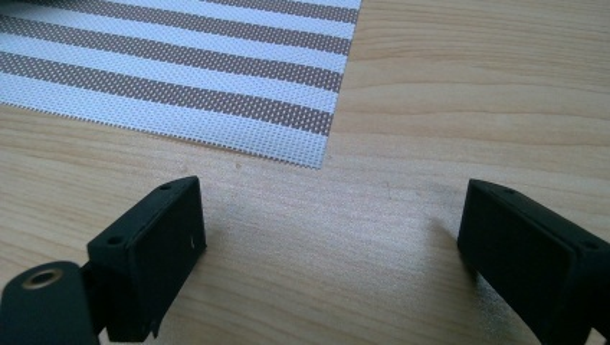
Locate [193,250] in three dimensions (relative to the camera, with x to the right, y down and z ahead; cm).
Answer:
(-2.8, 2.0, 8.0)

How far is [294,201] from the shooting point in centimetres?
10.7

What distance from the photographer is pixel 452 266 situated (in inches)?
3.81

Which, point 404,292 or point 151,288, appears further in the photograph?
point 404,292

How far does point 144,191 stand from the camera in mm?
108

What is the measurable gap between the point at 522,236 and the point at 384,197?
46 millimetres

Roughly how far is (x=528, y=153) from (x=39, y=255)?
0.565 ft

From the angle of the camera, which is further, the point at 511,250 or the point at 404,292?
the point at 404,292

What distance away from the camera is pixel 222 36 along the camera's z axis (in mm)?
146

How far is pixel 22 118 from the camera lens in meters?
0.123

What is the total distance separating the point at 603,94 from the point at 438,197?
0.306 feet

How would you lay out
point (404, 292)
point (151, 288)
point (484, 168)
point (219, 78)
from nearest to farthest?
point (151, 288) < point (404, 292) < point (484, 168) < point (219, 78)

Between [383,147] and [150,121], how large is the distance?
0.298ft

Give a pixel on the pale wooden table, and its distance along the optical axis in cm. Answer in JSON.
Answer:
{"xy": [461, 108], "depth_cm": 12.7}

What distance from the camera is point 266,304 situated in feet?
0.299

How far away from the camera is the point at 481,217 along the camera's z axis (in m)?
0.079

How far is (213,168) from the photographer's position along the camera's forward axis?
113 mm

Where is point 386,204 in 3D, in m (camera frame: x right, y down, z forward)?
(0.028, 0.011, 0.107)
